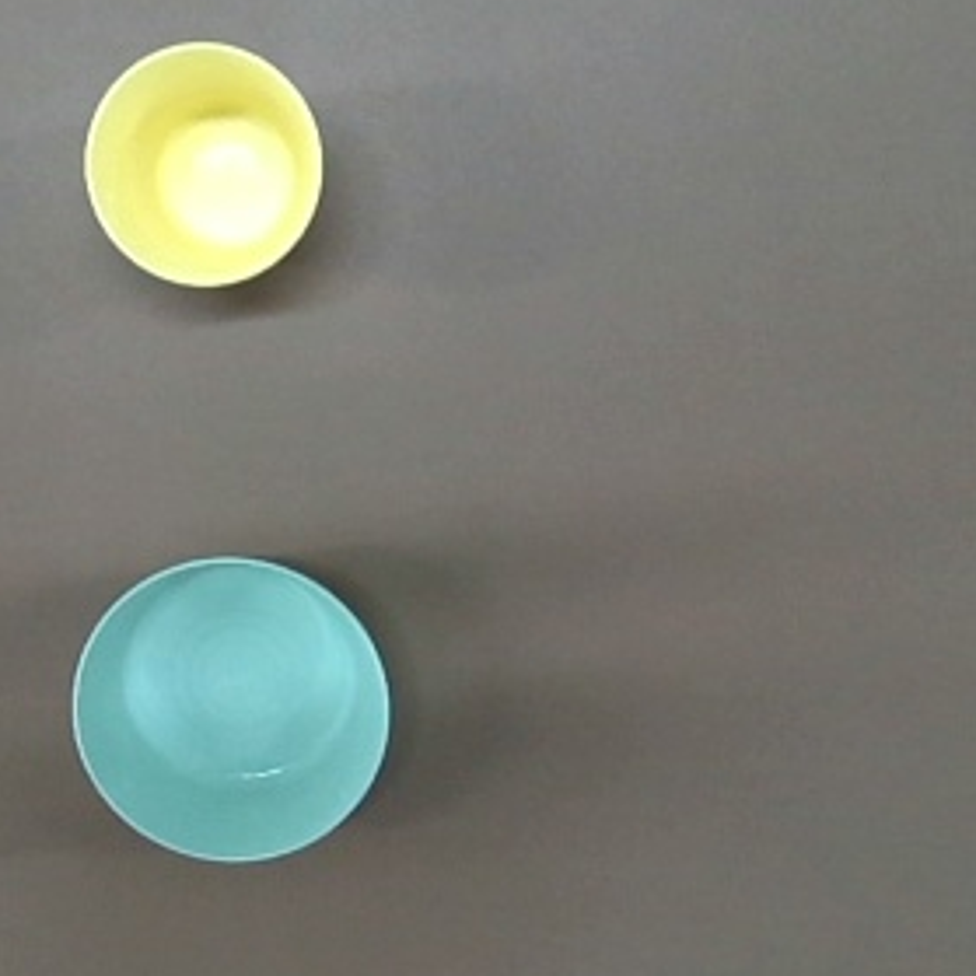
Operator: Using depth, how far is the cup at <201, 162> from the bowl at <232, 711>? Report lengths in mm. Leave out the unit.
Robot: 219
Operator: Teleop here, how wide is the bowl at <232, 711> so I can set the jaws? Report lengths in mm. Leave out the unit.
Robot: 123
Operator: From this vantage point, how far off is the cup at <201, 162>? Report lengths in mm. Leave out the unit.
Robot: 511
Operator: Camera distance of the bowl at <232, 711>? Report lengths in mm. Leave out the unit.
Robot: 556
